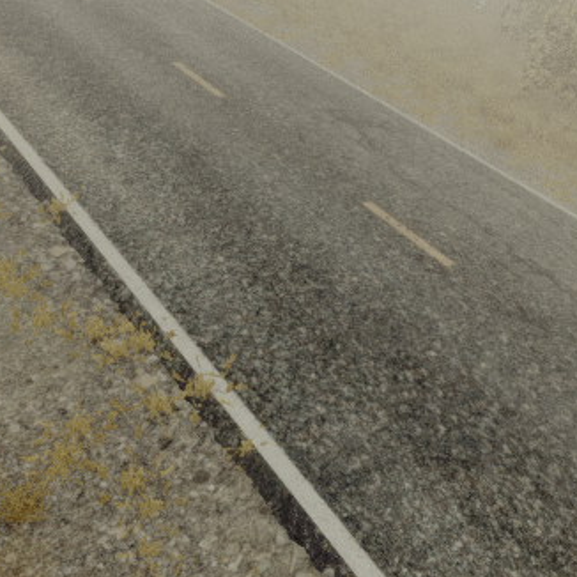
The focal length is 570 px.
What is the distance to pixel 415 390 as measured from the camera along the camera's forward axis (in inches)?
225

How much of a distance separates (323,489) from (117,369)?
2332 mm

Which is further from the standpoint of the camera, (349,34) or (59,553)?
(349,34)

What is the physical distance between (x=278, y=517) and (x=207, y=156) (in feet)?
19.2

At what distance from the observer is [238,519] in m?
4.76

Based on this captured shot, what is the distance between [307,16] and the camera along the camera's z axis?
57.4ft

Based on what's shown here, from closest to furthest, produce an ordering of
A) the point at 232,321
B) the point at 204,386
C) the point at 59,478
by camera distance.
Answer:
the point at 59,478
the point at 204,386
the point at 232,321

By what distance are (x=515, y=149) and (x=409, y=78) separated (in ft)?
13.7

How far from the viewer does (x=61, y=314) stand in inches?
248

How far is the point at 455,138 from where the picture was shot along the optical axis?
11.8 m

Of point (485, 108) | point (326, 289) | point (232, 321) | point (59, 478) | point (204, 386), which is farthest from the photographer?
point (485, 108)

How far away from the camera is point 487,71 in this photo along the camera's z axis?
1634 centimetres

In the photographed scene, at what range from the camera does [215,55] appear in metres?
12.6

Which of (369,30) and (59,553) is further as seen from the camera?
(369,30)

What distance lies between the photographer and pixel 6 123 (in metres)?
9.13

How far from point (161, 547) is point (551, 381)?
4201mm

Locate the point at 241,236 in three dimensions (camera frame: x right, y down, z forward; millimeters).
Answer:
(-553, -691, 7472)

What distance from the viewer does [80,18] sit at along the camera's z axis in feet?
43.0

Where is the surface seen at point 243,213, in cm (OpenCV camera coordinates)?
(-56, -104, 788)

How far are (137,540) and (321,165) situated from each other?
6319 millimetres

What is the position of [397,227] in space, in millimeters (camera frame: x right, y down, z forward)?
(1615, -900, 8054)

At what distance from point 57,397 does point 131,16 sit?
11.2 m

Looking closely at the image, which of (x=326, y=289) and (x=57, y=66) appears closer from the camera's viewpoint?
(x=326, y=289)
